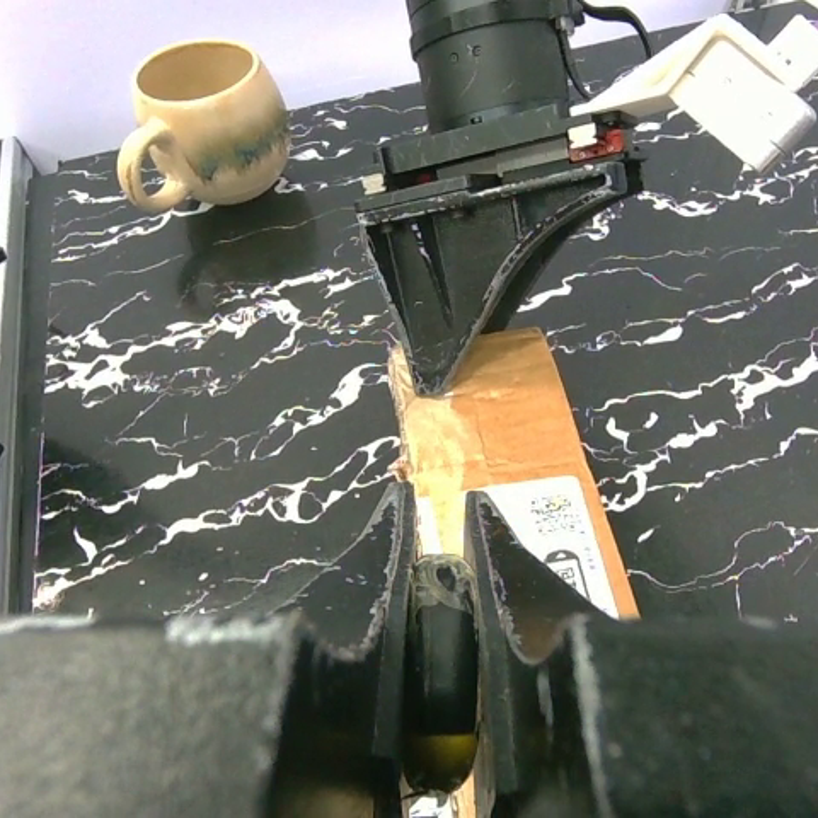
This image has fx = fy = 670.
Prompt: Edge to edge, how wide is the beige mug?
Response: 0.097 metres

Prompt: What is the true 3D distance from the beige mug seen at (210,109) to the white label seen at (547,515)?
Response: 0.345 metres

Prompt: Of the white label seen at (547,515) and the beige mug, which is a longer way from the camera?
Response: The beige mug

